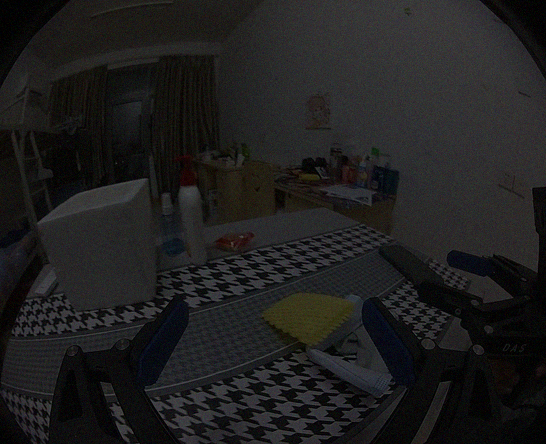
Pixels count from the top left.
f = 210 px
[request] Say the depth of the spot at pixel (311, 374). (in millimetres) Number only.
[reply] 191
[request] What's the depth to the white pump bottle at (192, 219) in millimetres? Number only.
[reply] 338
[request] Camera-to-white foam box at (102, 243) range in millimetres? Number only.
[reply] 209
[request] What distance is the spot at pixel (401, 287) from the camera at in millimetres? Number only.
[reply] 324
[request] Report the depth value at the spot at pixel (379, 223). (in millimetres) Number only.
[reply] 1087
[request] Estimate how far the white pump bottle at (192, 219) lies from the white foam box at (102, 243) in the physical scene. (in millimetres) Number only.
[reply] 160
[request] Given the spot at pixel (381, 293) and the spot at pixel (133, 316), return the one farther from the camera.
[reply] spot at pixel (381, 293)
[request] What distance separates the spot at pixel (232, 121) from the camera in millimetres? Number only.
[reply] 2808
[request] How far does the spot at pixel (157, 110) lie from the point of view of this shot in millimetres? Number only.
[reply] 2675
